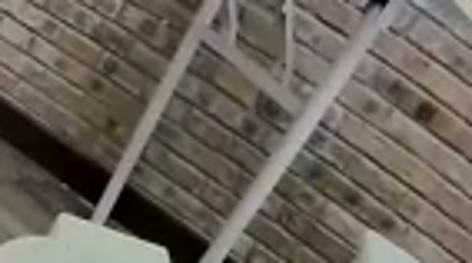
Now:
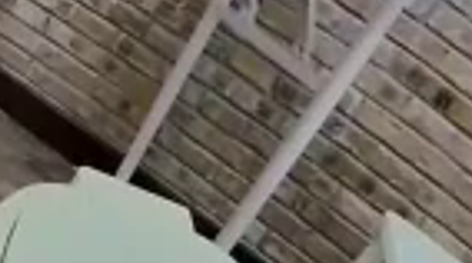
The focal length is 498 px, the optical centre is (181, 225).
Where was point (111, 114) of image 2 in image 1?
[98, 133]
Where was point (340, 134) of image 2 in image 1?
[324, 149]
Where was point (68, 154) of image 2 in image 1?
[56, 172]
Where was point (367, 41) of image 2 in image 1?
[347, 60]
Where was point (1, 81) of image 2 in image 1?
out of view
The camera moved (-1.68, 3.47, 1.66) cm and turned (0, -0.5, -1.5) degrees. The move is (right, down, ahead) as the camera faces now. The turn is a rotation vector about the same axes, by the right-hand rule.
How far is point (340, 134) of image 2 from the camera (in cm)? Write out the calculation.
In image 1: (324, 149)
Lens distortion: too large to triangulate
Depth ≈ 99.0 cm
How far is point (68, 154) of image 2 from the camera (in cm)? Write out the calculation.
In image 1: (56, 172)
Lens distortion: small
Corrected for the turn = (56, 172) rotated by (0, 0.5, 1.5) degrees = (62, 169)
Parallax in y = 169 − 154 = 15 px
Pixels from centre = 169 − 225 = -56 px
Depth = (focal length × move down − pixels from centre × move ahead) / parallax = (498 × 3.47 − (-56) × 1.66) / 15 = (1728.06 − (-92.96)) / 15 = 1821.02 / 15 = 121.4 cm
